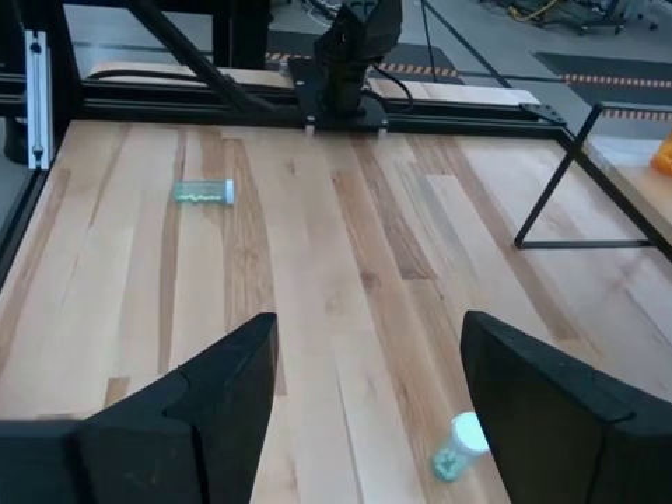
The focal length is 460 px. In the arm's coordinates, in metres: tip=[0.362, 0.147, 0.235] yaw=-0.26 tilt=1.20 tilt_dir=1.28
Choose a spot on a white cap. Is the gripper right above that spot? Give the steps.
White cap: pixel (468, 434)
Going straight down, the gripper lands: below the picture
Error right in the picture ≈ 0.095 m
Error up in the picture ≈ 0.069 m
Picture right, in the arm's axes = (cos(yaw), sin(yaw)) = (cos(-0.26), sin(-0.26)) = (0.966, -0.257)
Picture up, in the arm's axes = (-sin(yaw), cos(yaw)) = (0.257, 0.966)
Move = error right * picture right + error up * picture up = 0.095 * (0.966, -0.257) + 0.069 * (0.257, 0.966) = (0.110, 0.042) m
New position = tip + move = (0.362, 0.147) + (0.110, 0.042) = (0.472, 0.189) m
Distance to move = sqrt(0.110^2 + 0.042^2) = 0.118 m
Lined up (within 0.02 m)? 0.118 >= 0.02, so no
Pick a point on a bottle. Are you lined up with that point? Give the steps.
Bottle: pixel (193, 191)
Going straight down, the gripper lands: below the picture
Error right in the picture ≈ -0.147 m
Error up in the picture ≈ 0.353 m
Picture right, in the arm's axes = (cos(yaw), sin(yaw)) = (cos(-0.26), sin(-0.26)) = (0.966, -0.257)
Picture up, in the arm's axes = (-sin(yaw), cos(yaw)) = (0.257, 0.966)
Move = error right * picture right + error up * picture up = -0.147 * (0.966, -0.257) + 0.353 * (0.257, 0.966) = (-0.051, 0.379) m
New position = tip + move = (0.362, 0.147) + (-0.051, 0.379) = (0.311, 0.526) m
Distance to move = sqrt((-0.051)^2 + 0.379^2) = 0.382 m
Lined up (within 0.02 m)? 0.382 >= 0.02, so no
